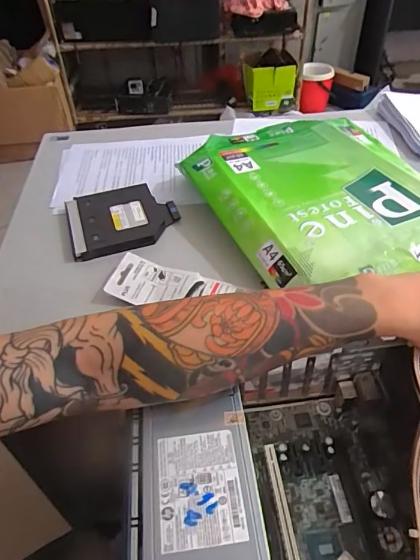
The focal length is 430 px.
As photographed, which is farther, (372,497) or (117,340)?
(372,497)

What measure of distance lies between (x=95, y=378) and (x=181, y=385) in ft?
0.195

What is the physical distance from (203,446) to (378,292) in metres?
0.169

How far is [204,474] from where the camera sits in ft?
0.926

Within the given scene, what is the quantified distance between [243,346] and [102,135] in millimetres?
711

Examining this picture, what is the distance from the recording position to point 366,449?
0.377 m

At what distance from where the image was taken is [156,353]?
292 millimetres

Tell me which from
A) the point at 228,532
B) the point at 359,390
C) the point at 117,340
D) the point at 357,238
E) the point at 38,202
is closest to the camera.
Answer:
the point at 228,532

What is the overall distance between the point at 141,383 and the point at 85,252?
0.335m

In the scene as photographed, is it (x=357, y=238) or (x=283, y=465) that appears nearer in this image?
(x=283, y=465)

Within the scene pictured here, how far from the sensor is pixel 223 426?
11.97 inches

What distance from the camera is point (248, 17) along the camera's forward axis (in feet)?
7.678

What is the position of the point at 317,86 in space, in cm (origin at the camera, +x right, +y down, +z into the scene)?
(66.5, -119.8, 264.1)

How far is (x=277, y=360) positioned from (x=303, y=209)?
0.283 meters

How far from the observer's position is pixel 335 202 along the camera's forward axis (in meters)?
0.546

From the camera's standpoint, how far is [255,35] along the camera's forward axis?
7.843 ft

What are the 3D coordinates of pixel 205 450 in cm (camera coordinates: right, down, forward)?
(-0.3, 11.7, 29.3)

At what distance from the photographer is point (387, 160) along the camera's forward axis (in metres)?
0.598

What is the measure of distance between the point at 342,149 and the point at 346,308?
0.407m

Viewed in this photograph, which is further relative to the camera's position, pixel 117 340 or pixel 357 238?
pixel 357 238

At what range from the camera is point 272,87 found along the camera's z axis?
246.0 cm

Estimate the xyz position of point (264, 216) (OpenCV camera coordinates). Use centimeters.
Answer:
(6.8, -7.9, 53.7)

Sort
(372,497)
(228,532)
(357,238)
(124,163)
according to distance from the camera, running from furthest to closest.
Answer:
1. (124,163)
2. (357,238)
3. (372,497)
4. (228,532)
